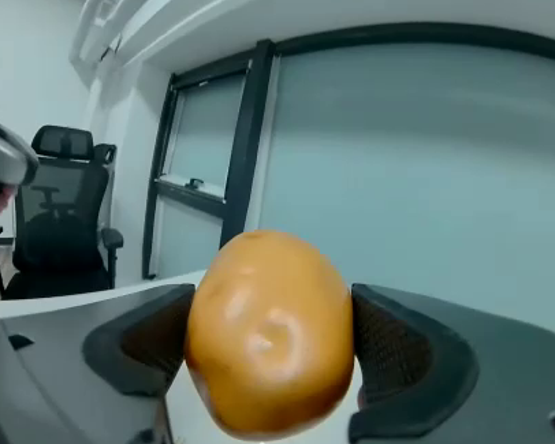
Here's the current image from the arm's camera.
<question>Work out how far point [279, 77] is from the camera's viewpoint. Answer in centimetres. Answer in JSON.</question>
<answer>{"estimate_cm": 90.1}</answer>
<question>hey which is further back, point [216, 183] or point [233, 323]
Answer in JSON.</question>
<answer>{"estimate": "point [216, 183]"}</answer>
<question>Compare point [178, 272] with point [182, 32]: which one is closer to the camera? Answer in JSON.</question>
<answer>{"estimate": "point [182, 32]"}</answer>
